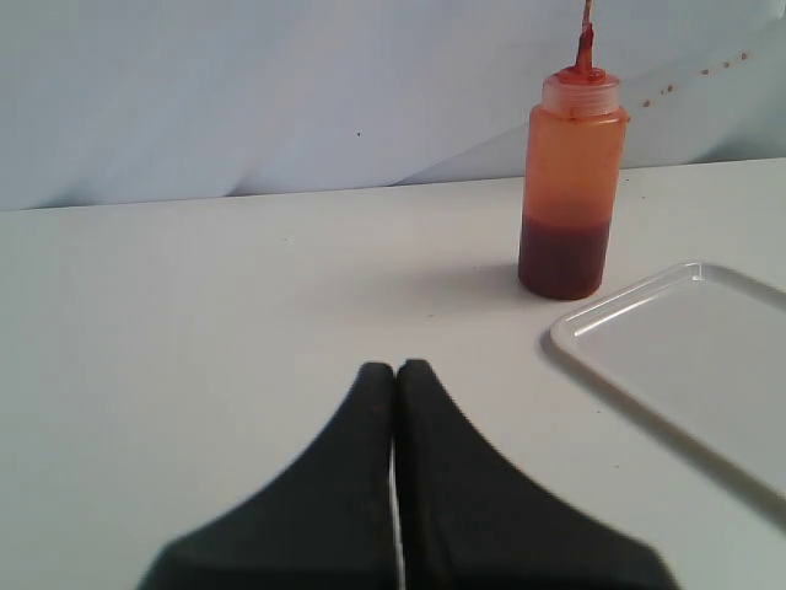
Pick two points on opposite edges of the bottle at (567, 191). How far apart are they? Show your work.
Real span ≈ 19.7 cm
Edge pixels: (550, 296), (593, 34)
Apparent span = √((593 - 550)² + (296 - 34)²) = 266 px
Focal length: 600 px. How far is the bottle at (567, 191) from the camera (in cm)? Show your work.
Distance from the camera = focal length · real span / apparent span = 600 · 19.7 / 266 = 44.4 cm
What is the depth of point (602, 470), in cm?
33.9
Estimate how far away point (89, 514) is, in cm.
32.7
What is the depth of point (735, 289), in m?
0.49
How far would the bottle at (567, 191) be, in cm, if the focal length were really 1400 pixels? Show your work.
Distance from the camera = focal length · real span / apparent span = 1400 · 19.7 / 266 = 103.7 cm
